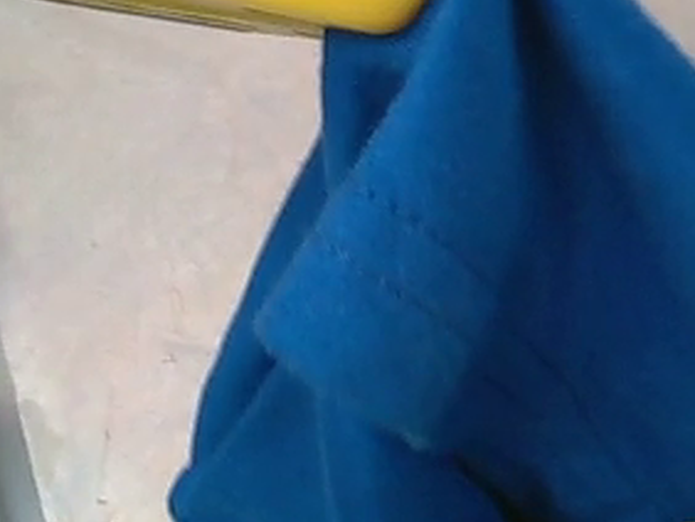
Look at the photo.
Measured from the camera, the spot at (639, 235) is 0.10 m away.
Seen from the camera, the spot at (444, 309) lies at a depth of 0.10 m.
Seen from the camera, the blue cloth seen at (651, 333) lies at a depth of 0.11 m.
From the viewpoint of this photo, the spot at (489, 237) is 0.10 m away.
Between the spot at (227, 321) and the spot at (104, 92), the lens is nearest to the spot at (227, 321).
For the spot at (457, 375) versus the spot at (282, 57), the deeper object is the spot at (282, 57).
